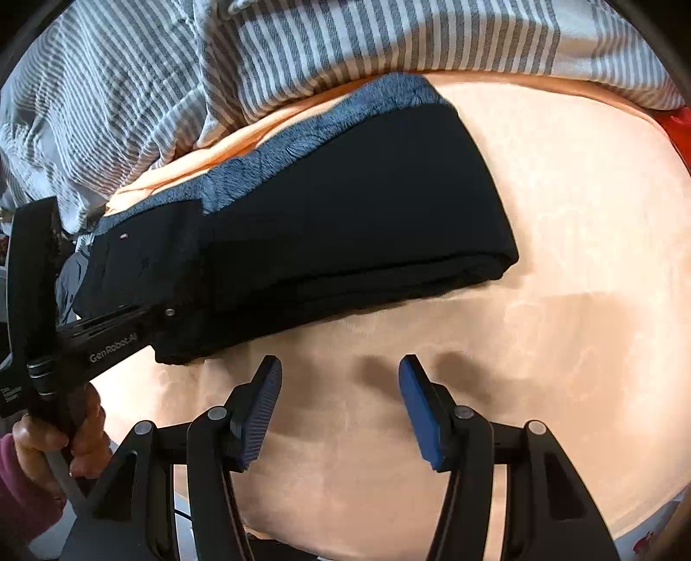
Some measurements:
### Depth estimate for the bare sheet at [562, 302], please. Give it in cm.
12.0 cm

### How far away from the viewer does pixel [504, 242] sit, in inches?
4.6 in

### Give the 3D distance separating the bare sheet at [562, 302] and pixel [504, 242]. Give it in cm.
5.9 cm

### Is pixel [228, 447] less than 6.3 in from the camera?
yes

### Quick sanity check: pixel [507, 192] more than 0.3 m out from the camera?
no

